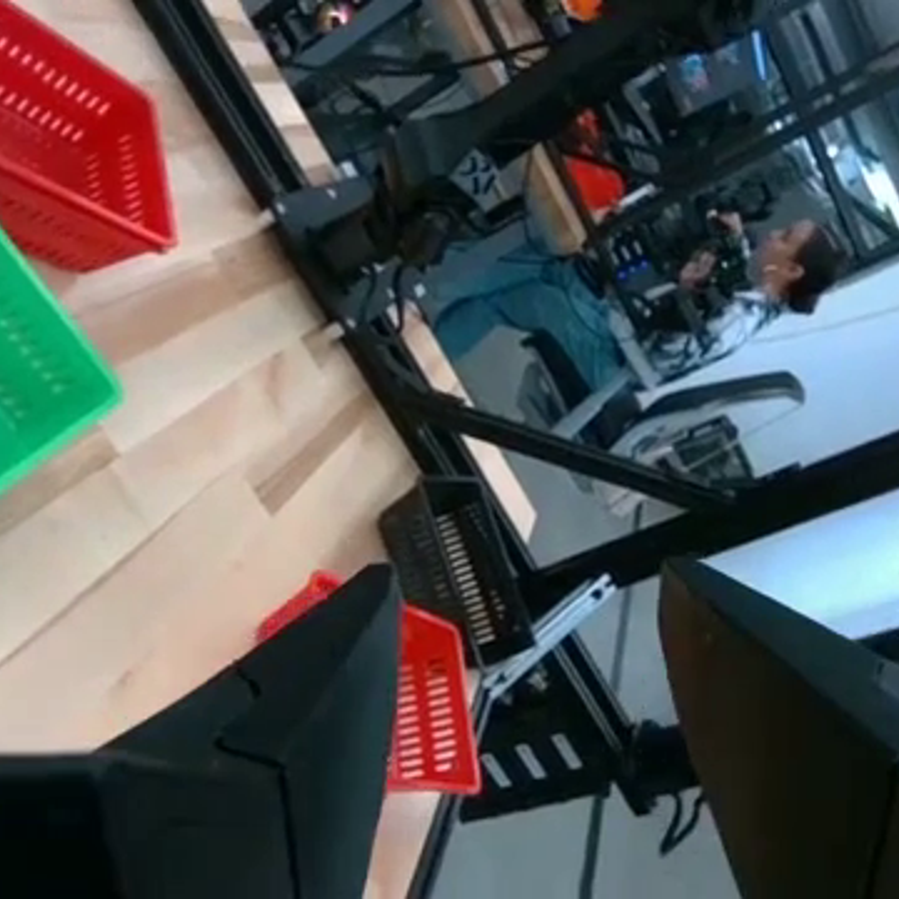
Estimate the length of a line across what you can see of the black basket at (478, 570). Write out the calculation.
Real span ≈ 16.4 cm
Opposite edges: (422, 482), (486, 666)
Apparent span = √((486 - 422)² + (666 - 482)²) = 195 px
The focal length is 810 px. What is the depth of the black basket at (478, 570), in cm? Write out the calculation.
Distance from the camera = focal length × real span / apparent span = 810 × 16.4 / 195 = 68.1 cm
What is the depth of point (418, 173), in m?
0.63
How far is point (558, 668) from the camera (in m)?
0.82
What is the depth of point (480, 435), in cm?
72.7
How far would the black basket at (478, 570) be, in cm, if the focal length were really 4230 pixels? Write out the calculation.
Distance from the camera = focal length × real span / apparent span = 4230 × 16.4 / 195 = 355.8 cm
